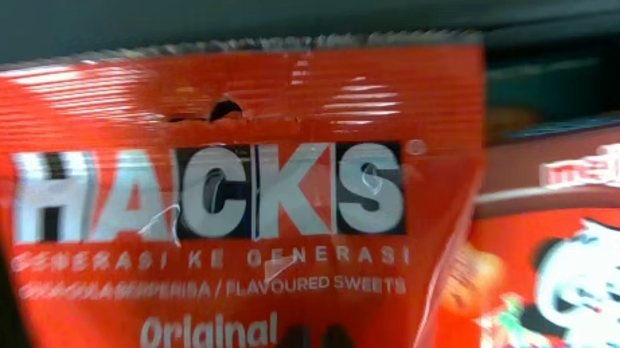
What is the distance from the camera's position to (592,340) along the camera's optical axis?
0.10m

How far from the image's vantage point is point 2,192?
0.306 feet

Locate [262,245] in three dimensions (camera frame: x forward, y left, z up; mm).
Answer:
(91, 10, -15)

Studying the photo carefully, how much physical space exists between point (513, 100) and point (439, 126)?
0.06m

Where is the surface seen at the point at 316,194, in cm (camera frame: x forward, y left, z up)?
(9.2, -0.1, -0.4)

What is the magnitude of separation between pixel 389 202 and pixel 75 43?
0.241 ft

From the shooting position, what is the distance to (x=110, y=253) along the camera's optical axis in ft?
0.30

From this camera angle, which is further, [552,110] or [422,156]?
[552,110]

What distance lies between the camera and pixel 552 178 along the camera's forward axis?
100 mm

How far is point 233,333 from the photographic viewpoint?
9.0cm

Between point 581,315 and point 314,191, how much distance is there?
2.88 inches

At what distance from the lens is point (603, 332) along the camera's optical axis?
0.344 ft

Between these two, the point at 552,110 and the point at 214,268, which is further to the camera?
the point at 552,110

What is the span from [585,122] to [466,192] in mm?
39

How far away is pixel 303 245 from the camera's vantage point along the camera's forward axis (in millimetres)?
91

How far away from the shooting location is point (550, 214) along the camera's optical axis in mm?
101

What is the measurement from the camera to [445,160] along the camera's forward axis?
9.4cm

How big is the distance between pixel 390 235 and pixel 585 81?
100 mm

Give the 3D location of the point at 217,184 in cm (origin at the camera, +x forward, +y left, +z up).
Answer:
(9.2, 2.0, -0.2)
